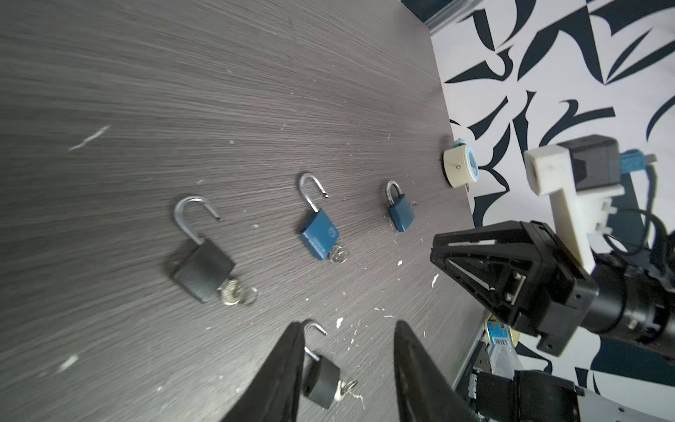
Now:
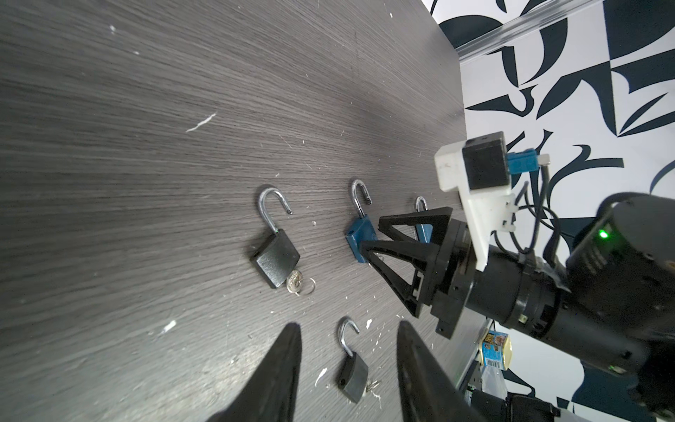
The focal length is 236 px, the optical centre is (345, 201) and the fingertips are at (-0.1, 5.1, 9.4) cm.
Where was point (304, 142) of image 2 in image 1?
[234, 142]
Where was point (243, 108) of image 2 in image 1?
[146, 116]
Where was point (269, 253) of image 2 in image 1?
[189, 266]
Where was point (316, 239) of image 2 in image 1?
[260, 243]
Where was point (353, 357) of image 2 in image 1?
[319, 361]
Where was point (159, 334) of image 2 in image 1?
[54, 373]
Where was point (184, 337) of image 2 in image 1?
[89, 372]
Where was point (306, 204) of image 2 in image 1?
[242, 208]
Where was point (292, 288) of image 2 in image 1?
[230, 300]
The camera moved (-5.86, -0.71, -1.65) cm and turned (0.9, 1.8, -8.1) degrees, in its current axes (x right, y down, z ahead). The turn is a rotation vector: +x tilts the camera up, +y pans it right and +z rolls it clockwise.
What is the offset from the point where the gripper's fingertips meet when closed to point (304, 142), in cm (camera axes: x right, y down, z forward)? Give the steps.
Match in image 1: (234, 142)
Lens distortion: small
Without the rotation = (234, 142) rotated by (-0.9, -1.8, 8.1) degrees = (235, 129)
Disparity in x = 235 − 304 = -69 px
Pixels from centre = 235 − 345 = -110 px
Depth = (focal length × move right − pixels from centre × move ahead) / disparity = (236 × (-5.86) − (-110) × (-1.65)) / (-69) = (-1382.96 − 181.5) / (-69) = -1564.46 / (-69) = 22.7 cm
Right of the camera ≈ -3.9 cm
Down from the camera ≈ -5.3 cm
Offset = (right, down, depth) − fingertips = (-3.9, -5.3, 22.7) − (-0.1, 5.1, 9.4) = (-3.8, -10.4, 13.3) cm
Between the fingers? no
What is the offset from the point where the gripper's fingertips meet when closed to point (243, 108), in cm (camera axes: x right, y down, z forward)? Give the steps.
Match in image 1: (146, 116)
Lens distortion: small
Without the rotation = (146, 116) rotated by (-0.9, -1.8, 8.1) degrees = (149, 90)
Disparity in x = 149 − 243 = -94 px
Pixels from centre = 149 − 345 = -196 px
Depth = (focal length × move right − pixels from centre × move ahead) / disparity = (236 × (-5.86) − (-196) × (-1.65)) / (-94) = (-1382.96 − 323.4) / (-94) = -1706.36 / (-94) = 18.2 cm
Right of the camera ≈ -7.9 cm
Down from the camera ≈ -6.7 cm
Offset = (right, down, depth) − fingertips = (-7.9, -6.7, 18.2) − (-0.1, 5.1, 9.4) = (-7.8, -11.8, 8.8) cm
Between the fingers? no
